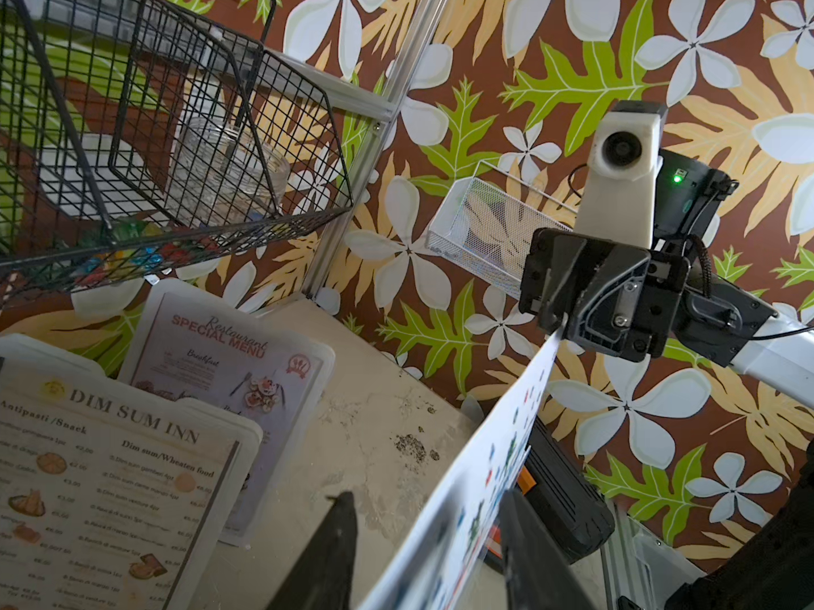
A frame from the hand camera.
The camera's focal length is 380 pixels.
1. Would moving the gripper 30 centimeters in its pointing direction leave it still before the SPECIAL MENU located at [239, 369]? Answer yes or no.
no
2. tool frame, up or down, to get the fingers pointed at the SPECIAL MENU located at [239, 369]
For pointing at the SPECIAL MENU located at [239, 369], the required vertical shift in the end effector's frame is down.
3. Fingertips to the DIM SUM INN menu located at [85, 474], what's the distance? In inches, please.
Close to 11.1 inches.
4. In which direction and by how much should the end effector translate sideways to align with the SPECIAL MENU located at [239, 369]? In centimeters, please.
Approximately 18.1 centimeters to the left.
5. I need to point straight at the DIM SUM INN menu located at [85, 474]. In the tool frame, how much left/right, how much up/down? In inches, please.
Move 9.0 inches to the left and 4.9 inches down.
